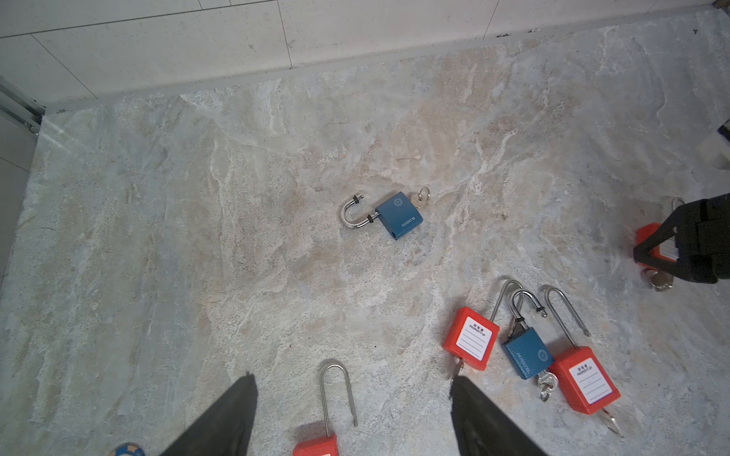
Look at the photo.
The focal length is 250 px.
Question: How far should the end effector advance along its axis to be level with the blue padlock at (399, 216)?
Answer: About 22.0 centimeters

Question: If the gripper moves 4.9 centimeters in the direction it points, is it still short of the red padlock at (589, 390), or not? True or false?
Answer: True

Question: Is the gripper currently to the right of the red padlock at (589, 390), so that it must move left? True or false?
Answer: False

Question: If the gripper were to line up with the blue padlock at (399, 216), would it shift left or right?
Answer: Right

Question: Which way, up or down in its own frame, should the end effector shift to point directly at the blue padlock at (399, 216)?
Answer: Down

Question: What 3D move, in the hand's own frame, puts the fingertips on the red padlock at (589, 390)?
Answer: Right by 22.8 centimeters; down by 13.8 centimeters; forward by 9.3 centimeters

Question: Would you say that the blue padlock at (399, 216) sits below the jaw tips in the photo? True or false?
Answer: False

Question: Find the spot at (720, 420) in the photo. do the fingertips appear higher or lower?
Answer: Higher

